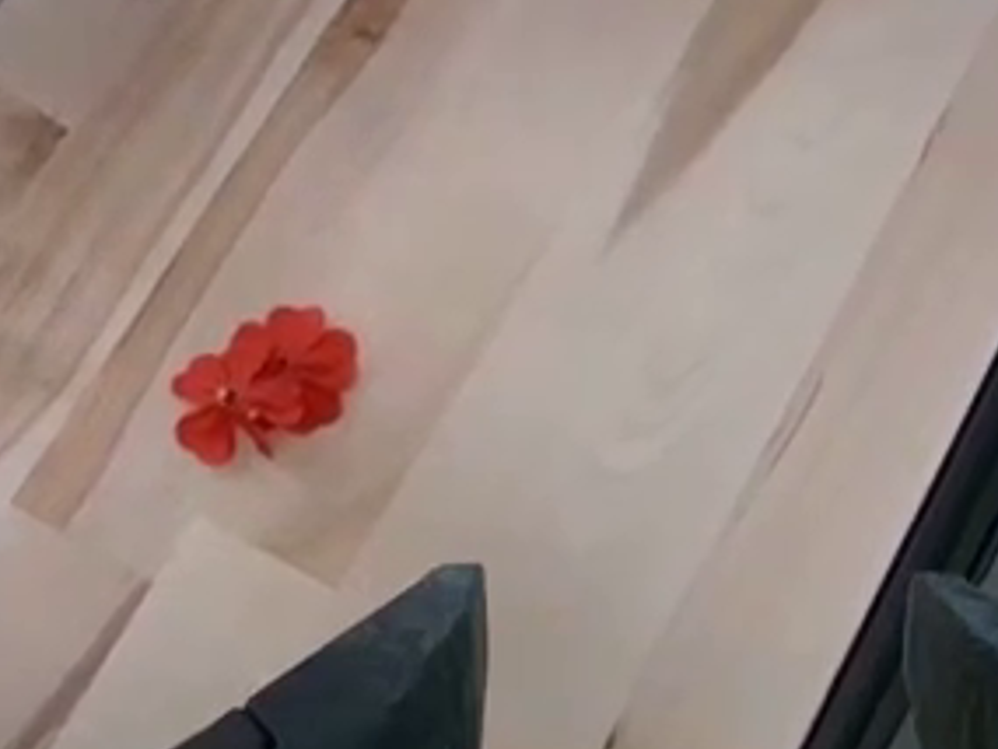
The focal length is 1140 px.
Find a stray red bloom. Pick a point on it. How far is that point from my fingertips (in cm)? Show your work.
Where the fingertips would meet: pixel (714, 631), depth: about 11.0 cm
Stray red bloom: pixel (271, 386), depth: about 31.4 cm
Ahead = object depth - fingertip depth = 31.4 - 11.0 = 20.4 cm
Right of the fingertips: about -10.4 cm
Down from the fingertips: about -3.2 cm
Distance = sqrt(ahead^2 + right^2 + down^2) = sqrt(20.4^2 + (-10.4)^2 + (-3.2)^2) = 23.1 cm
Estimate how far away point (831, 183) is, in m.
0.356
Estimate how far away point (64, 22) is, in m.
0.324
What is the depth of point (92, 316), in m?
0.316
